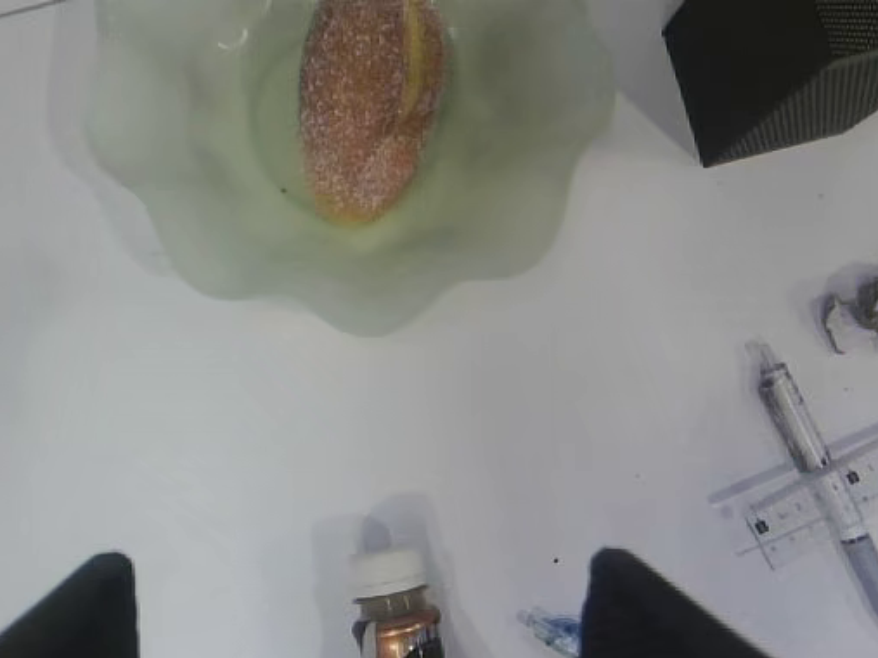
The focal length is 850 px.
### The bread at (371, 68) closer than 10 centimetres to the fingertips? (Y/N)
N

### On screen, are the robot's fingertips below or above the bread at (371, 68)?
below

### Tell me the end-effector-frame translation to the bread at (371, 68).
right 0.7 centimetres, up 6.9 centimetres, forward 26.6 centimetres

